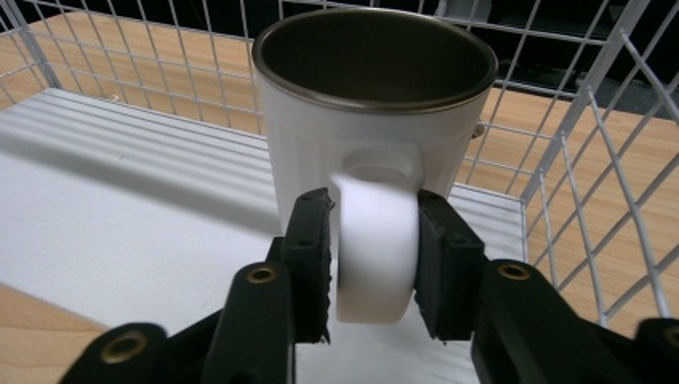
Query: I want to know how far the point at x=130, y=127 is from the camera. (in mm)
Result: Close to 260 millimetres.
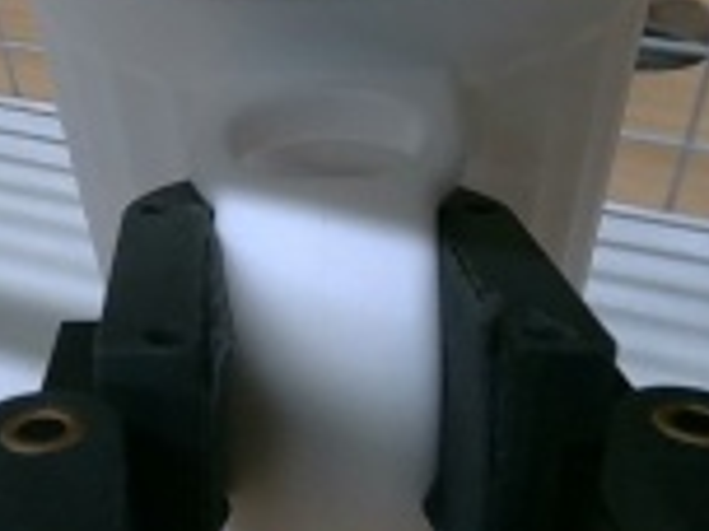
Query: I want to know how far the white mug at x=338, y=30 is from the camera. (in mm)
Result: Close to 81 millimetres.
